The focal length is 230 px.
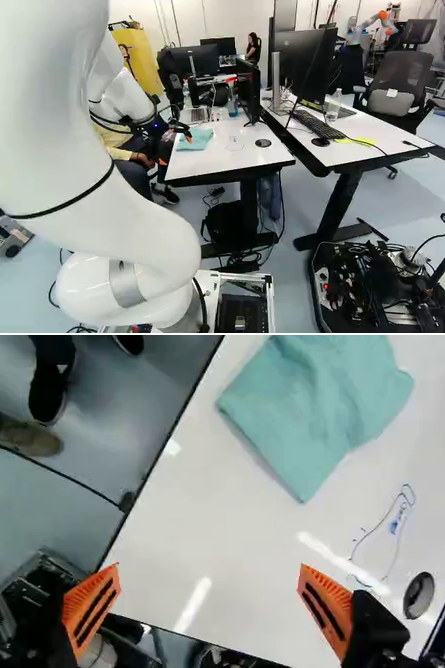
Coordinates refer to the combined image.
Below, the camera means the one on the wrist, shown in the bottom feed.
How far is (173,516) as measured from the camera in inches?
8.99

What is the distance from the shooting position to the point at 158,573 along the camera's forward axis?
0.732ft

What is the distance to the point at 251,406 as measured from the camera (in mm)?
238

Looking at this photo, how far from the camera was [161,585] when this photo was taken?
0.223 m

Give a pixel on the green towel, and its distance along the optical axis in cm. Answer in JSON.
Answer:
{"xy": [321, 381], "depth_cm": 25.5}

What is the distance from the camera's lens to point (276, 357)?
0.244m

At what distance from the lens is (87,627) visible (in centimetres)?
12.6

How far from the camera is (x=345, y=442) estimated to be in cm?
29.3

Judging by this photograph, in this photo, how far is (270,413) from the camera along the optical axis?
24.4 cm

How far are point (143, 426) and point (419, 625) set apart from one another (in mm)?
996

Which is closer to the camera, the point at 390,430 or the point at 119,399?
the point at 390,430

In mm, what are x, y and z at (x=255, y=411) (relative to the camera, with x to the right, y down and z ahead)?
(33, -89, 240)

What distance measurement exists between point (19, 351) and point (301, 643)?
1150 millimetres

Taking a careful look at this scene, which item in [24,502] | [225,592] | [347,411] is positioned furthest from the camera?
[24,502]

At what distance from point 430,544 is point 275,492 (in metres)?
0.342

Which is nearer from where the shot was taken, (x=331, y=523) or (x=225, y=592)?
(x=225, y=592)

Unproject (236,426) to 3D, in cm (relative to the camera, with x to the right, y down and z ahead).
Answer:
(1.3, -7.8, 24.9)

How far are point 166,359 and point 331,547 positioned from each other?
3.149 feet

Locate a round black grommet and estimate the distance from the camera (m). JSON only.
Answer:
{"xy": [418, 594], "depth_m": 0.407}
